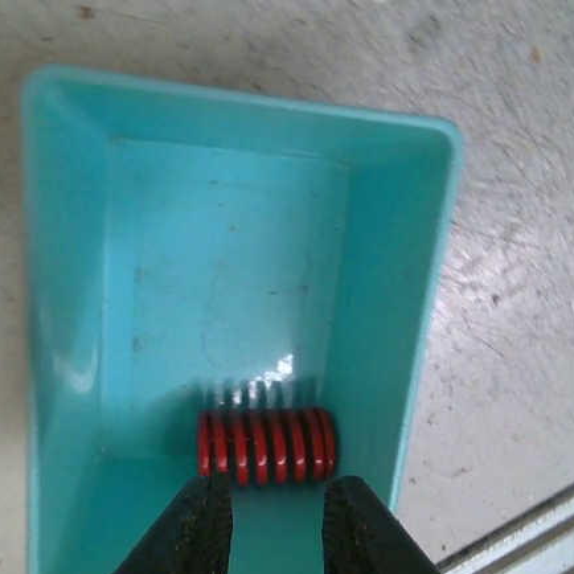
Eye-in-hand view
the small red spring physical width = 2.6 centimeters.
the small red spring longest dimension = 5.1 centimeters.
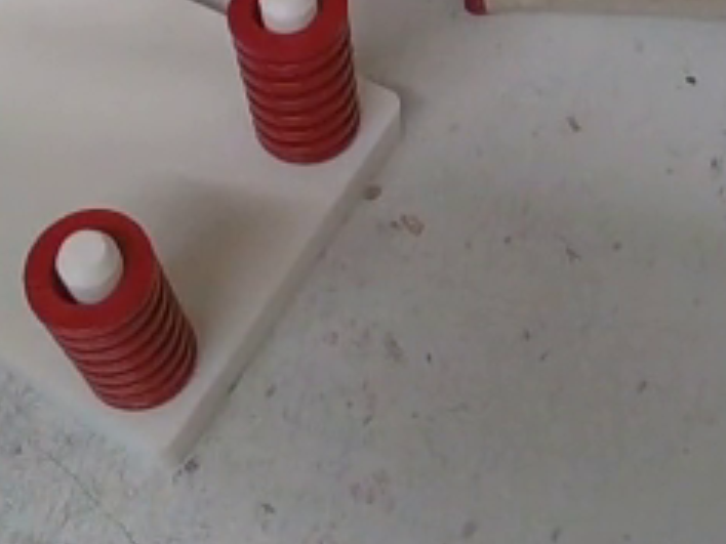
the red spring at (133, 345) physical width = 2.7 centimeters.
